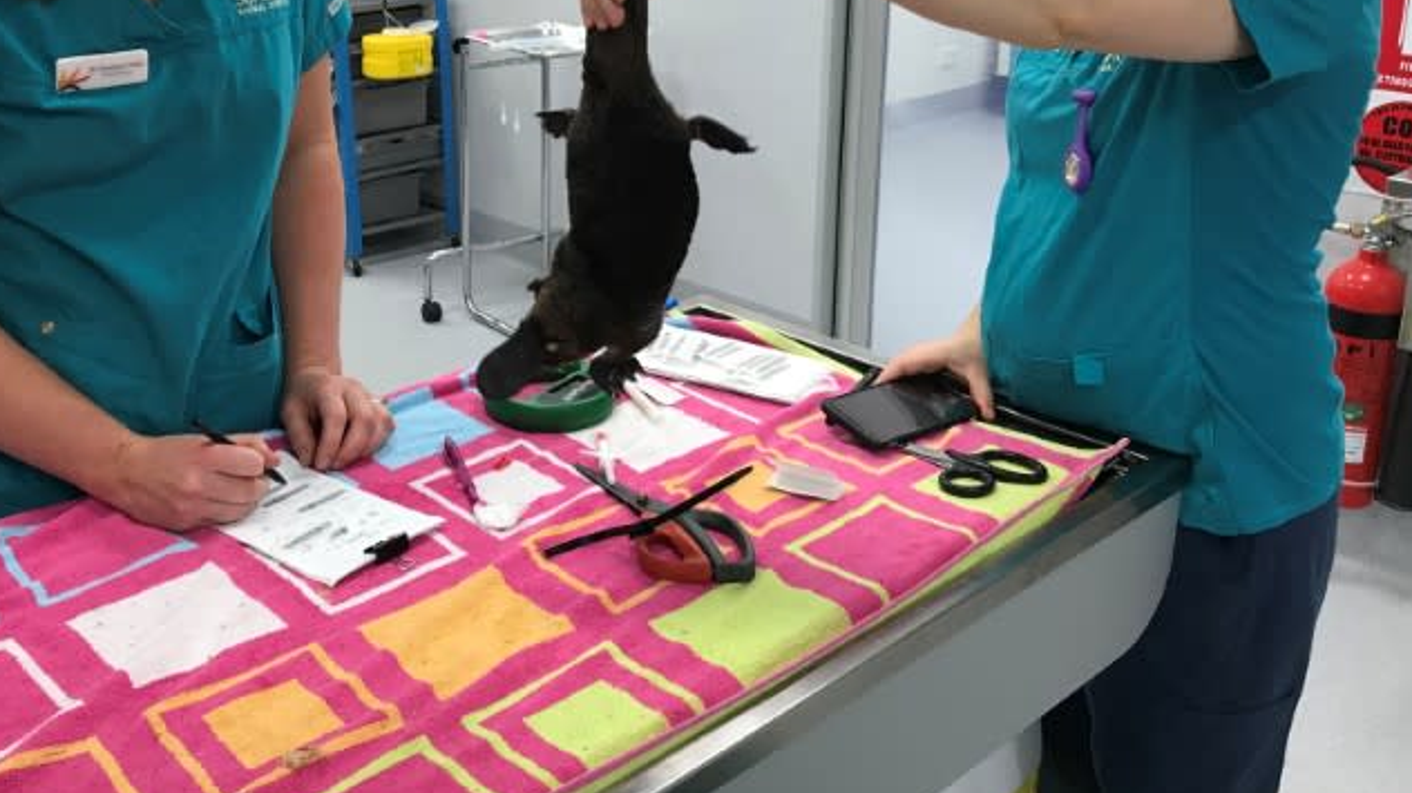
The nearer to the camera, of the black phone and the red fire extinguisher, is the black phone.
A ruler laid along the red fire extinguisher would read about 37 cm.
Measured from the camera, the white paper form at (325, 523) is 147 cm away.
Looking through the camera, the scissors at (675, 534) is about 142 cm away.
